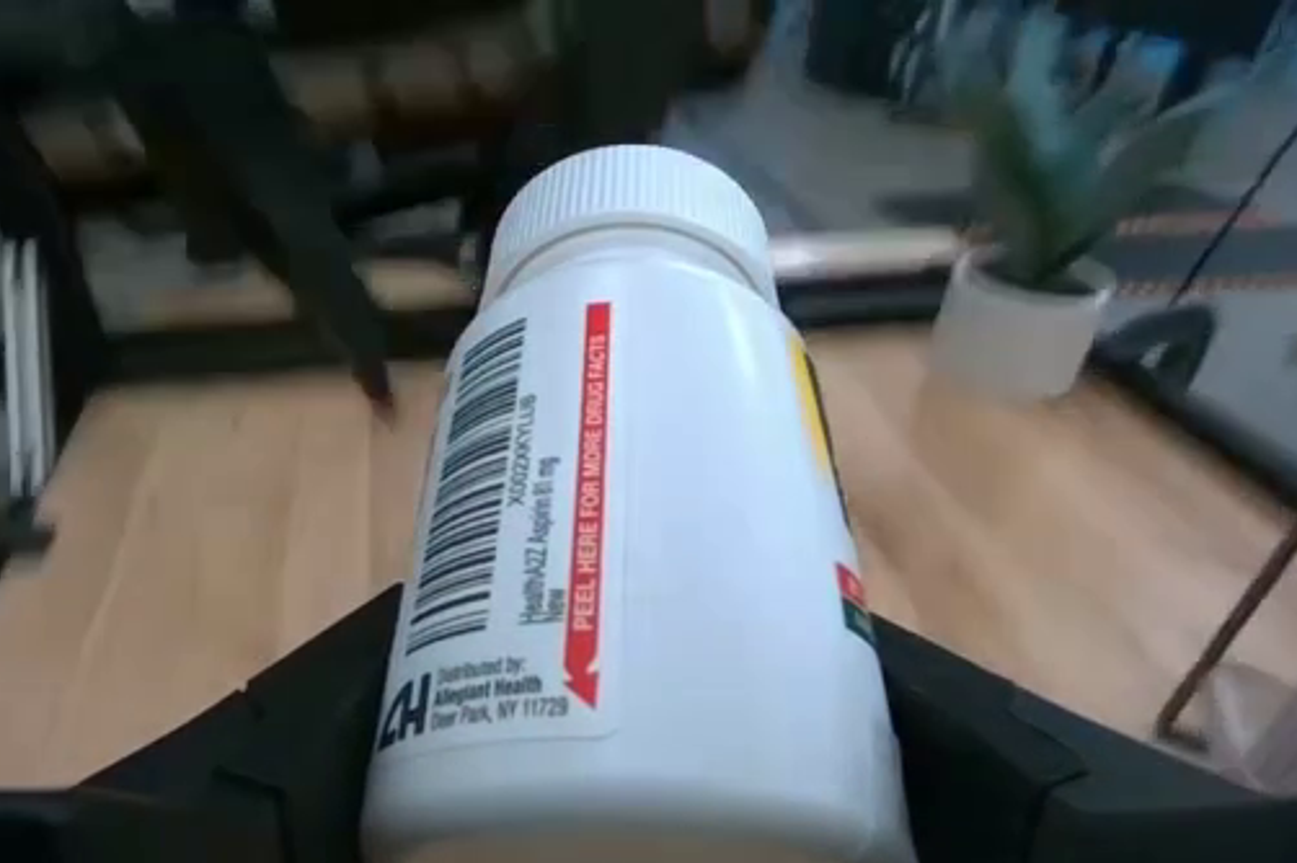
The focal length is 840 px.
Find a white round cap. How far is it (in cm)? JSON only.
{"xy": [626, 184], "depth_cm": 10.8}
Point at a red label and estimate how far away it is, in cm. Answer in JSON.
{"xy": [598, 324], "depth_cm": 9.0}
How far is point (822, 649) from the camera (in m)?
0.071
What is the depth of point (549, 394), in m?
0.086
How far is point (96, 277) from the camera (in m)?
0.580
